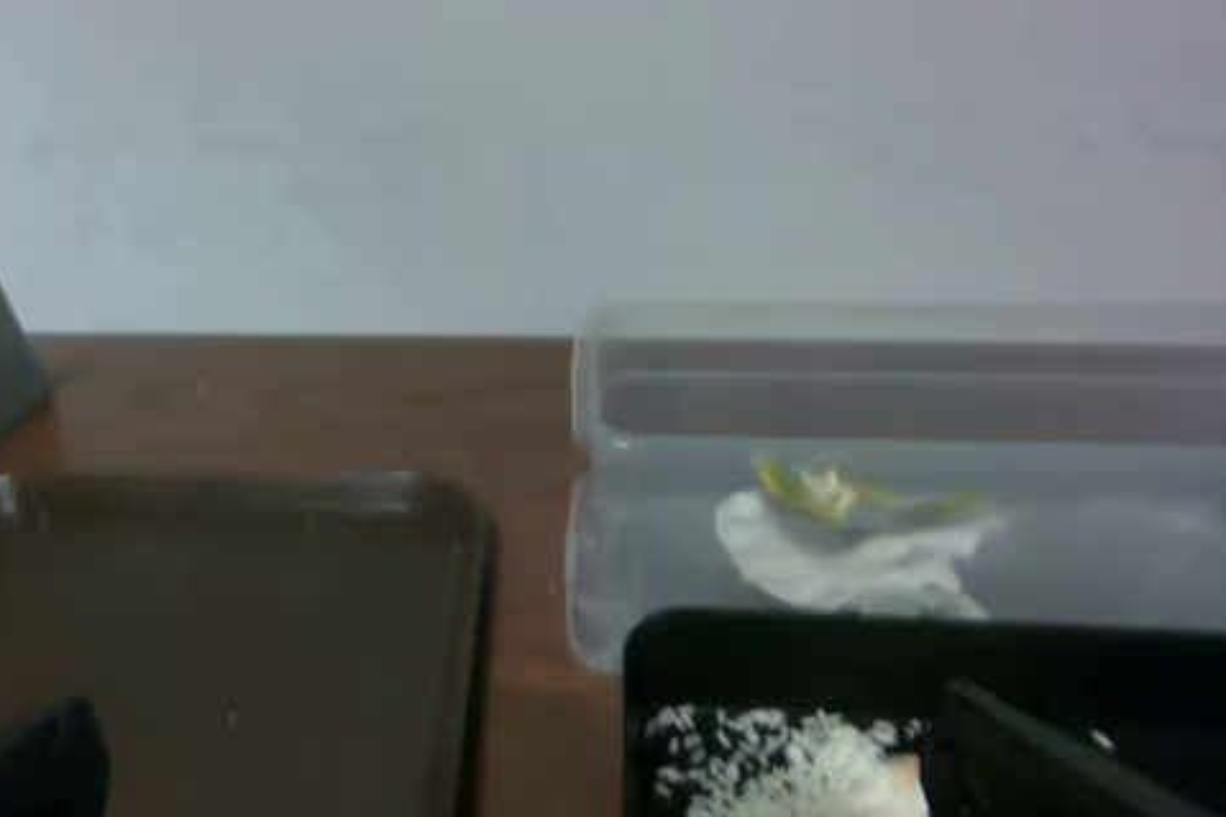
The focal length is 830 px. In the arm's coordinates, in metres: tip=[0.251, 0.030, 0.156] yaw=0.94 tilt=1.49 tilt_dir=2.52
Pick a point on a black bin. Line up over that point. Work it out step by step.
Black bin: at (810, 649)
Going straight down, the gripper lands: below the image
Offset right in the image ≈ 0.100 m
Offset up in the image ≈ 0.158 m
Image right, in the arm's axes = (cos(yaw), sin(yaw)) = (cos(0.94), sin(0.94)) = (0.590, 0.808)
Image up, in the arm's axes = (-sin(yaw), cos(yaw)) = (-0.808, 0.590)
Move = offset right × image right + offset up × image up = 0.100 × (0.590, 0.808) + 0.158 × (-0.808, 0.590) = (-0.069, 0.174) m
Goal = tip + move = (0.251, 0.030) + (-0.069, 0.174) = (0.182, 0.204) m
Distance to move = √((-0.069)² + 0.174²) = 0.187 m
Lined up before moving (within 0.02 m)? 0.187 ≥ 0.02, so no
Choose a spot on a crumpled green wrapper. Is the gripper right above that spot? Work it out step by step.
Crumpled green wrapper: at (851, 493)
Going straight down, the gripper lands: below the image
Offset right in the image ≈ 0.130 m
Offset up in the image ≈ 0.212 m
Image right, in the arm's axes = (cos(yaw), sin(yaw)) = (cos(0.94), sin(0.94)) = (0.590, 0.808)
Image up, in the arm's axes = (-sin(yaw), cos(yaw)) = (-0.808, 0.590)
Move = offset right × image right + offset up × image up = 0.130 × (0.590, 0.808) + 0.212 × (-0.808, 0.590) = (-0.095, 0.230) m
Goal = tip + move = (0.251, 0.030) + (-0.095, 0.230) = (0.156, 0.260) m
Distance to move = √((-0.095)² + 0.230²) = 0.249 m
Lined up (within 0.02 m)? 0.249 ≥ 0.02, so no
